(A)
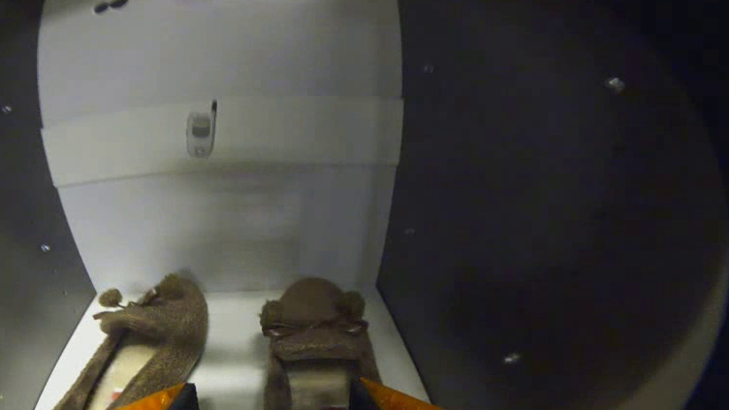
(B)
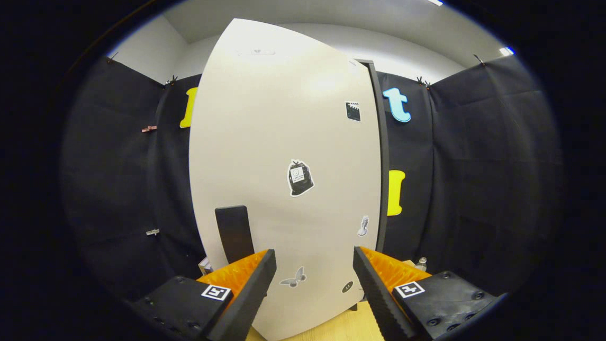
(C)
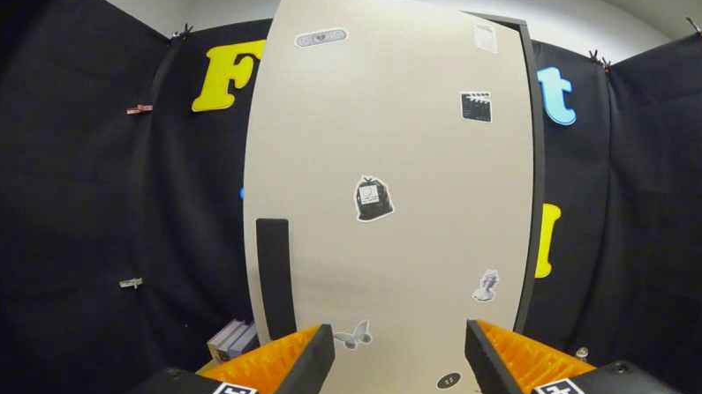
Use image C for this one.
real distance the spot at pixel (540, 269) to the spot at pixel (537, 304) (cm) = 18.0
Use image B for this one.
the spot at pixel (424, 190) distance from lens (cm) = 97.8
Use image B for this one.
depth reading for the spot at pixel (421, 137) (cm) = 97.0
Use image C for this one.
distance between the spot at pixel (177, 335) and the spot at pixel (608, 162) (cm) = 184.6
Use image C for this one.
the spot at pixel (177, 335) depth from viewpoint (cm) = 76.3
